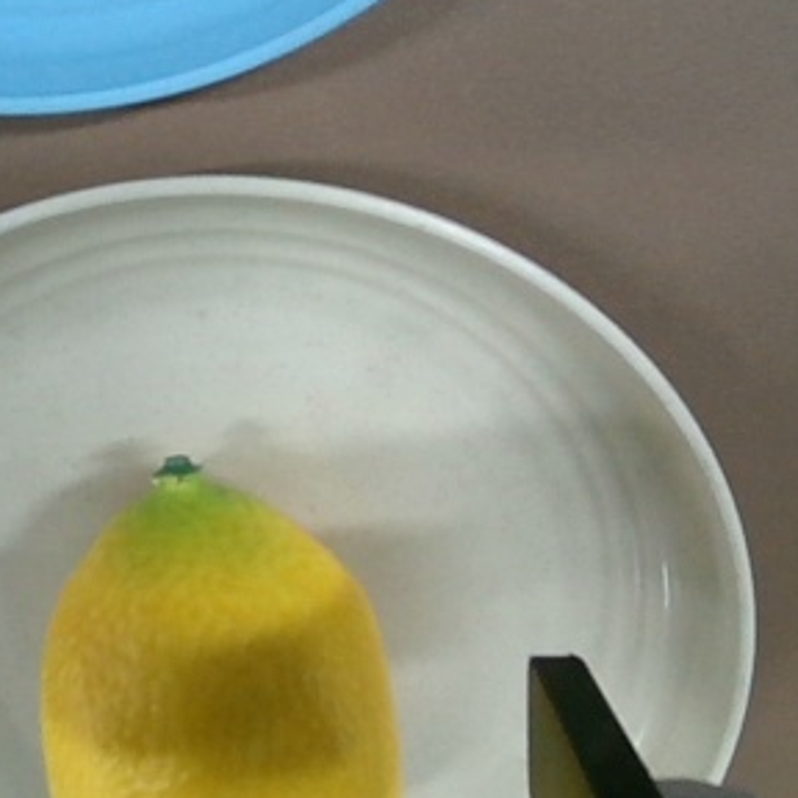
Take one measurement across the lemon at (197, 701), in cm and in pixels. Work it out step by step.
Actual span ≈ 5.8 cm
Edges: (42, 701), (394, 701)
Span in the image = 394 - 42 = 352 px
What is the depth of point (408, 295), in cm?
17.5
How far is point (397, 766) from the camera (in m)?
0.180
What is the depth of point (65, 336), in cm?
18.0
